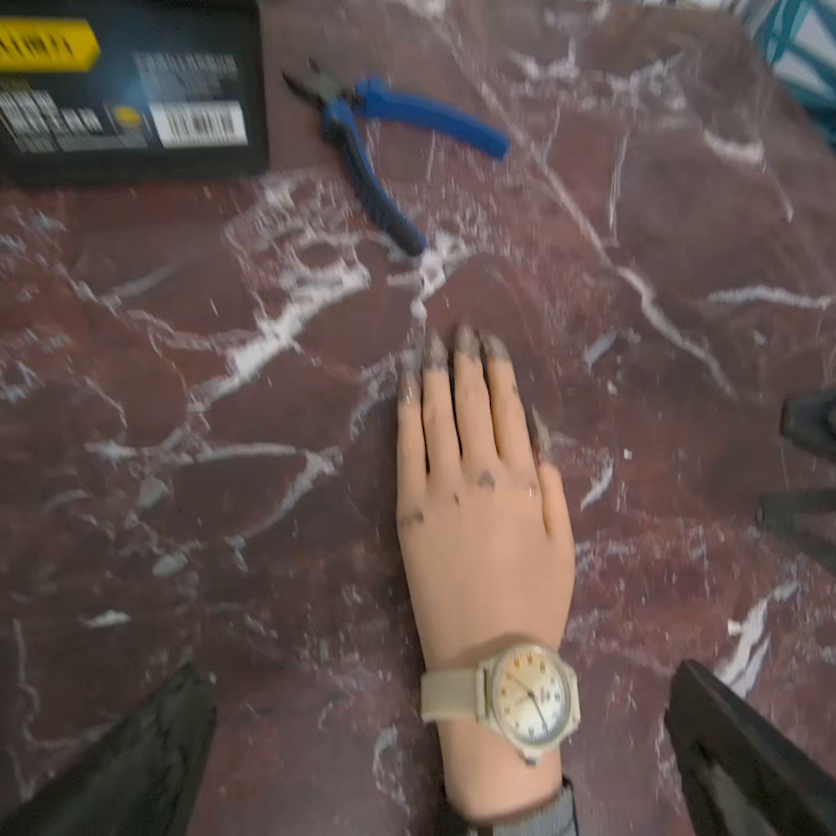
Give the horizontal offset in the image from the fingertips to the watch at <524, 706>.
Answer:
31 mm to the right
